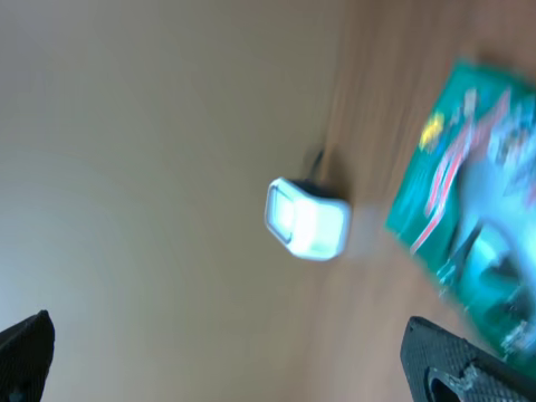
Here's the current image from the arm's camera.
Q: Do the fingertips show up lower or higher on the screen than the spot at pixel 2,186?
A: Lower.
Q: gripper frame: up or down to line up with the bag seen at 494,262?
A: Down.
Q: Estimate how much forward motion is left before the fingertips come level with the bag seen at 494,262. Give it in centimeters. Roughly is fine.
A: Approx. 10 cm.
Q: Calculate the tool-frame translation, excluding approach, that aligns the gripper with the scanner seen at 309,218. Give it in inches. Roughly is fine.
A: Right by 4 in, down by 6 in.
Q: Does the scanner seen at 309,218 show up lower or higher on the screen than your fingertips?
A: Higher.
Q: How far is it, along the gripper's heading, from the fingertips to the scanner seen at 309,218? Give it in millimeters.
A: Approx. 379 mm.
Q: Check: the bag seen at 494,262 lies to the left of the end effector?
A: No.
